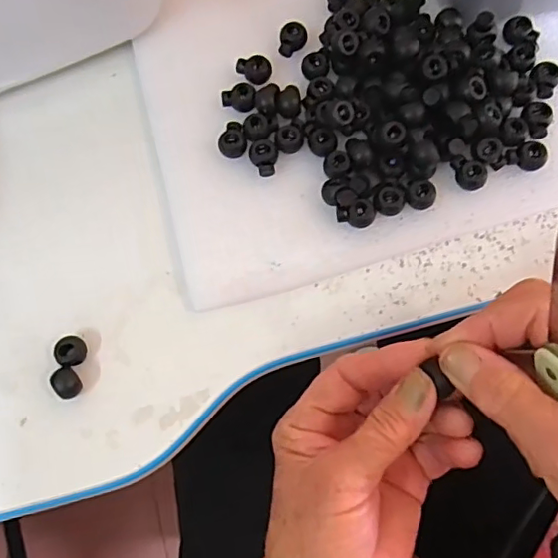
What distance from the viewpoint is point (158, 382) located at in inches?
12.58

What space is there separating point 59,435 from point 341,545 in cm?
17.1

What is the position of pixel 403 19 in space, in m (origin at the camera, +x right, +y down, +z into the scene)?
(0.078, -0.164, 0.354)

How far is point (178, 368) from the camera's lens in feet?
1.05

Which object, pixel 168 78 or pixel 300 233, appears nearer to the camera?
pixel 300 233

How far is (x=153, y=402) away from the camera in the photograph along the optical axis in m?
0.32

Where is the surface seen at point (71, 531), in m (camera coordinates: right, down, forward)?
(-0.329, 0.399, 0.887)

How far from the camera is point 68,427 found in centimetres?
31.5

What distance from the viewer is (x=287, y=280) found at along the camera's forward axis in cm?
33.2

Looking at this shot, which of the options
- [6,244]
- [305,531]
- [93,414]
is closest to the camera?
[305,531]

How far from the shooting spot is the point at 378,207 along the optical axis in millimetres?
327

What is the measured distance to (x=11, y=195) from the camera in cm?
37.4

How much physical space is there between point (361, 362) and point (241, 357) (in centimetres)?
8.3

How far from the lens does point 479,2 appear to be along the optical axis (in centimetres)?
34.3

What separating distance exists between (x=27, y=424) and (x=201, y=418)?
0.329 feet

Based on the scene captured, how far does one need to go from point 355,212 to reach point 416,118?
67 millimetres

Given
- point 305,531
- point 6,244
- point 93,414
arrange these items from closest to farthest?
point 305,531 < point 93,414 < point 6,244

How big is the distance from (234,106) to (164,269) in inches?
4.41

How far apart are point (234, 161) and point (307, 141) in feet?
0.15

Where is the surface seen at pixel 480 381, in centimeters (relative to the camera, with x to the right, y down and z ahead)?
(8.3, 4.2, 23.1)

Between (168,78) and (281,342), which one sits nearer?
(281,342)

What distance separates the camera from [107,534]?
35.05 inches
